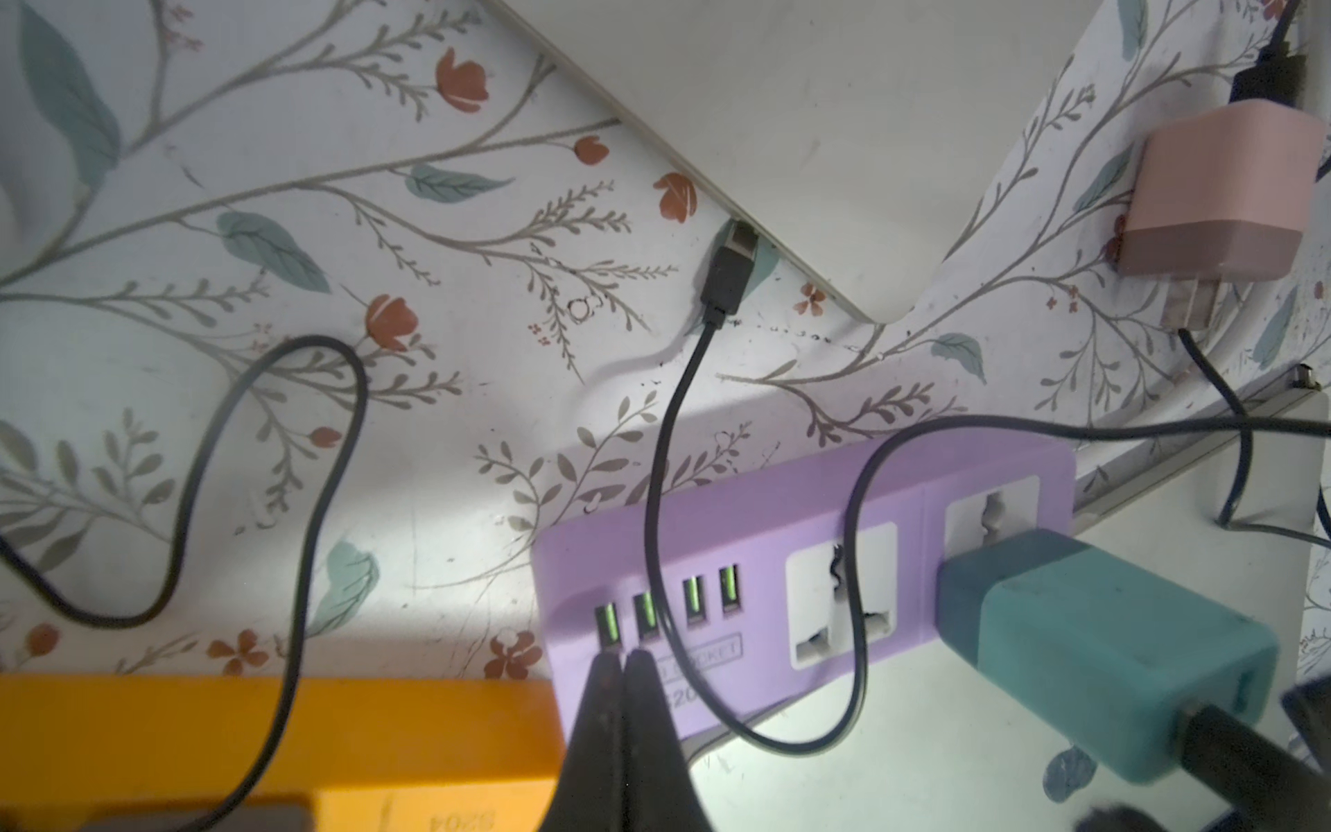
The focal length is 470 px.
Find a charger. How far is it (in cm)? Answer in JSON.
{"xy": [1103, 650], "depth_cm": 9.7}
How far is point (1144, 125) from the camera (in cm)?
14.6
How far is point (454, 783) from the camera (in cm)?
10.8
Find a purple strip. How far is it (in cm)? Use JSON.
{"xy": [757, 518], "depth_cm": 12.0}
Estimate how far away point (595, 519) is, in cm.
12.7
